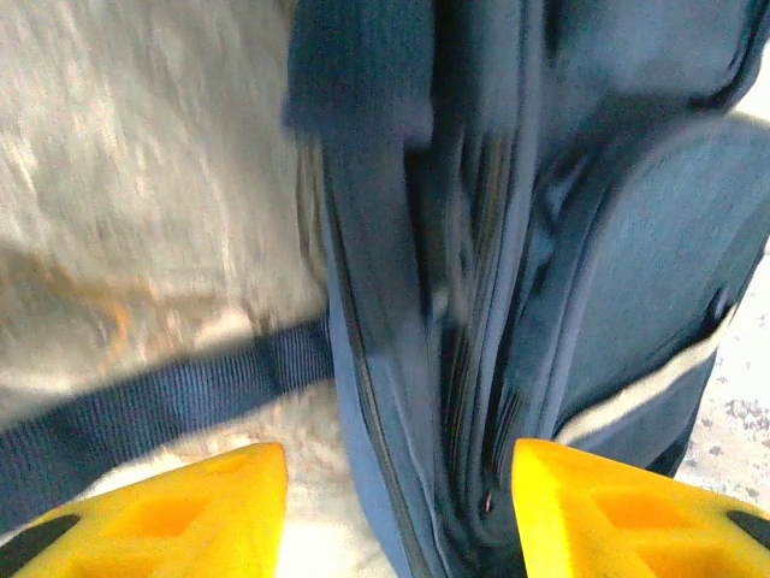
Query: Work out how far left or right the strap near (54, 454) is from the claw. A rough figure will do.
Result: 0.08 m left or so.
